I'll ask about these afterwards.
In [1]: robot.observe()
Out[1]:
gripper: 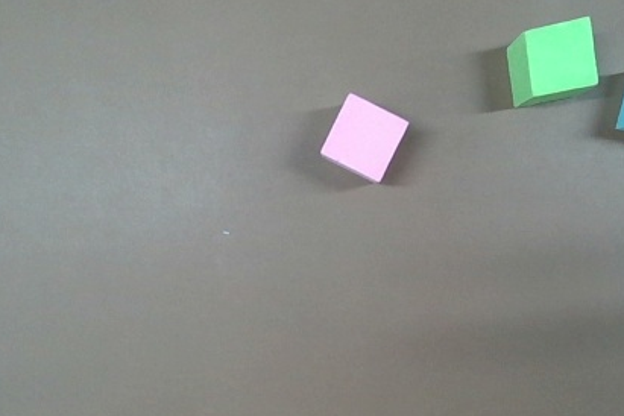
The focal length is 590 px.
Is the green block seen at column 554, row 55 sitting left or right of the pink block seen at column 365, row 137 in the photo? Right
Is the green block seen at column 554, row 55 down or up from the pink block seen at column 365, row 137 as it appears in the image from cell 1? Up
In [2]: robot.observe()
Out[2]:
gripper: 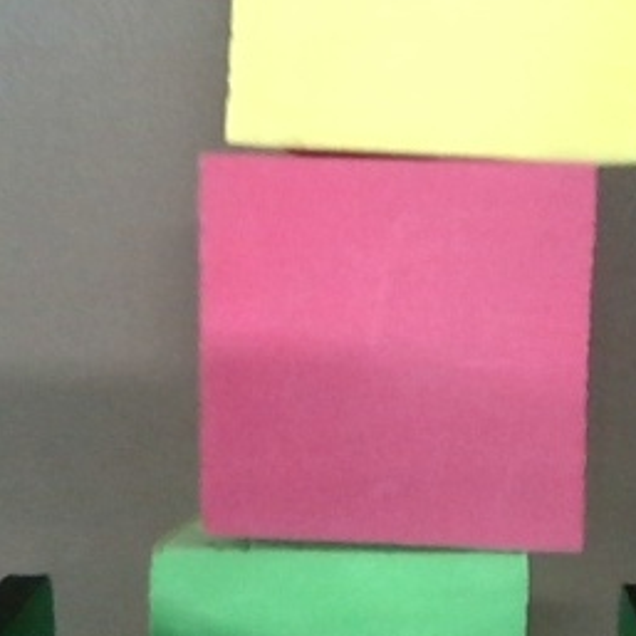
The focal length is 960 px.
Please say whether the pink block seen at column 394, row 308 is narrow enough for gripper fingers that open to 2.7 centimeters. Nope
